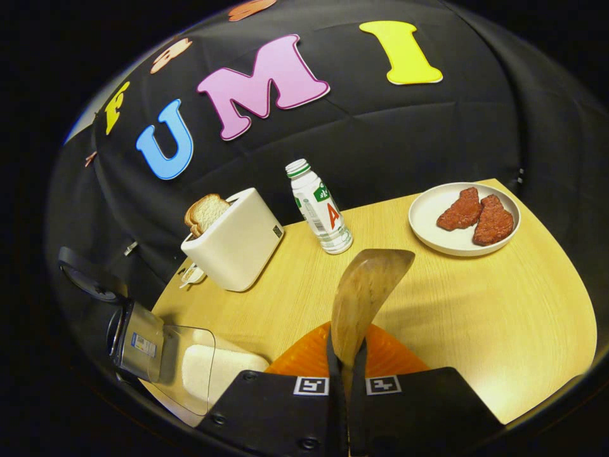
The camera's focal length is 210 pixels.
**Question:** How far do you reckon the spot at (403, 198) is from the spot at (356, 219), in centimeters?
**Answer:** Approximately 12 centimeters.

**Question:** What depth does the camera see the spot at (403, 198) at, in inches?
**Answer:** 16 inches, roughly.

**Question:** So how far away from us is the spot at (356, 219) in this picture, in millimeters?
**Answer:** Around 430 millimeters.

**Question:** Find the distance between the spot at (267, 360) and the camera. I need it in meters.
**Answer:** About 0.24 meters from the camera.

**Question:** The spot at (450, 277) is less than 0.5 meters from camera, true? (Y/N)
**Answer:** Y

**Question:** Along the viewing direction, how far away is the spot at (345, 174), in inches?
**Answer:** I'd say 21 inches.

